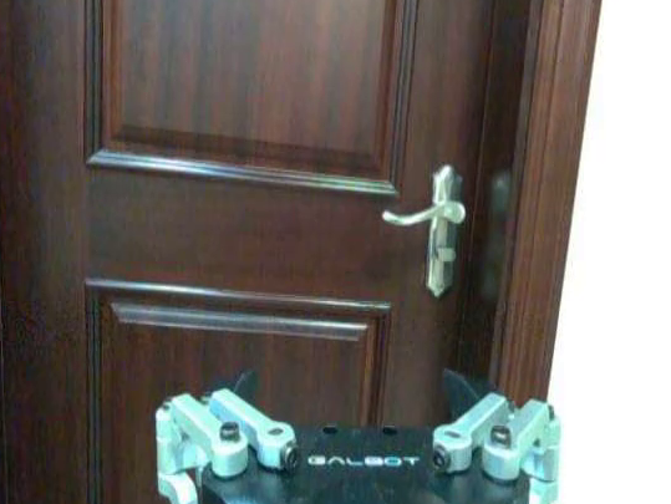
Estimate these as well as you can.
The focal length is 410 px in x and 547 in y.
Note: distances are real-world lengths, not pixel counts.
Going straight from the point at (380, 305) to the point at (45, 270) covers 19.0 in.
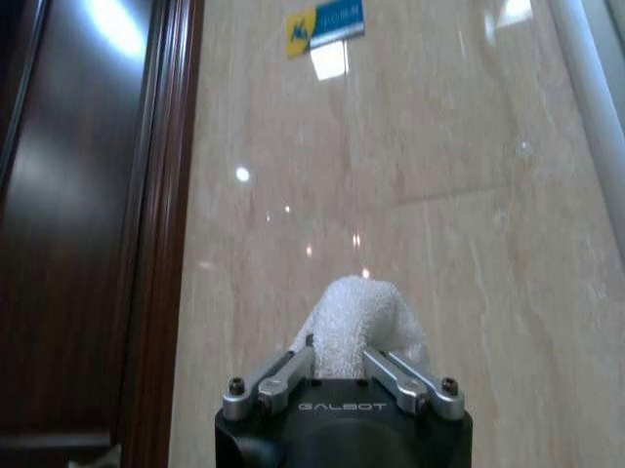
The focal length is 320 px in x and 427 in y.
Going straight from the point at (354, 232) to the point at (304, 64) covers 8.7 in.
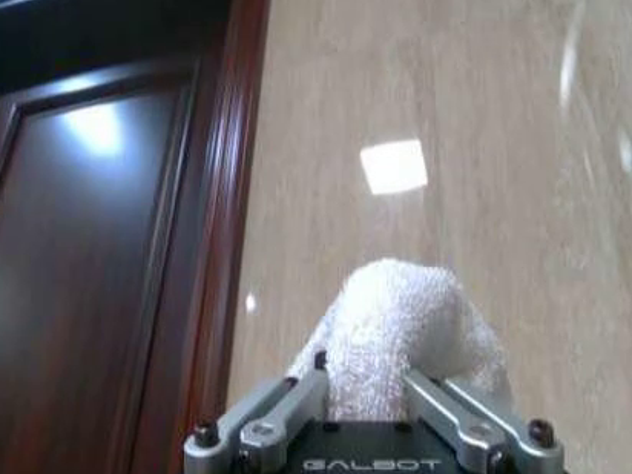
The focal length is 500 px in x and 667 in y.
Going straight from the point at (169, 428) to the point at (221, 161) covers 10.7 in.
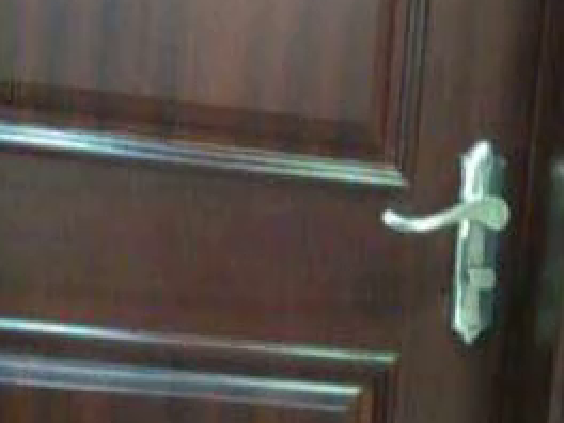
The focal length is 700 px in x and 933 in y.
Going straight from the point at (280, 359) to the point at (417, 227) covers 6.4 in.
